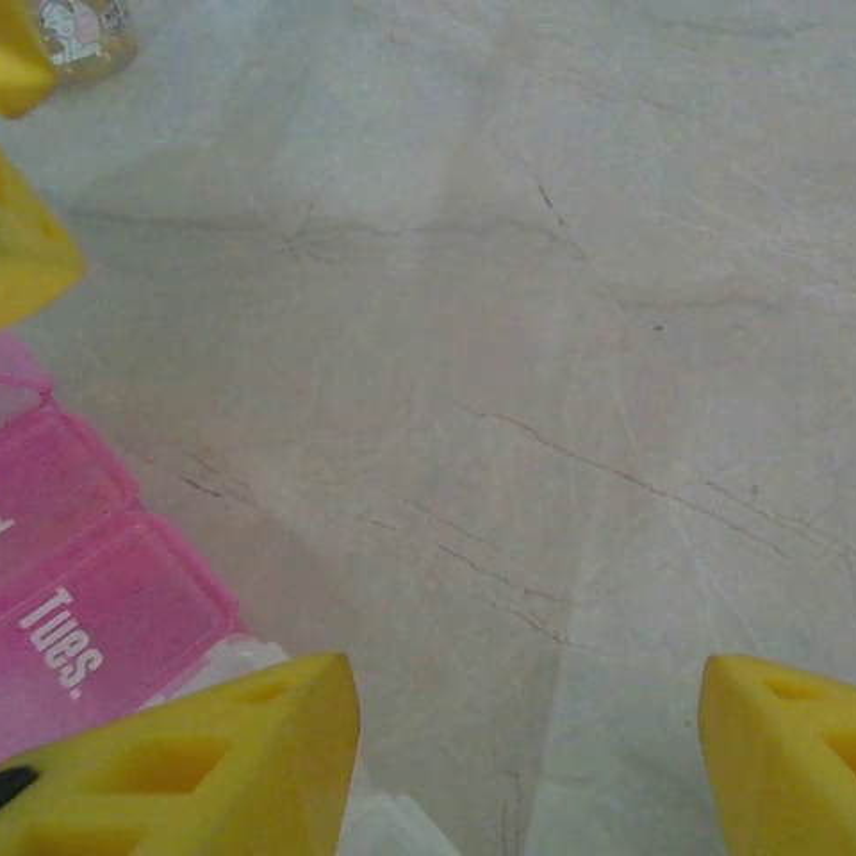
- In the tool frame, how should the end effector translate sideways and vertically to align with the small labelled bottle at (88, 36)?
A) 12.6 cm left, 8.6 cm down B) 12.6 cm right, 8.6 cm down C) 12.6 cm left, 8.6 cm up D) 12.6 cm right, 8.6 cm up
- C) 12.6 cm left, 8.6 cm up
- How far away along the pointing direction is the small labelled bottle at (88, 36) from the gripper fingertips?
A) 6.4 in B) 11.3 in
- A) 6.4 in
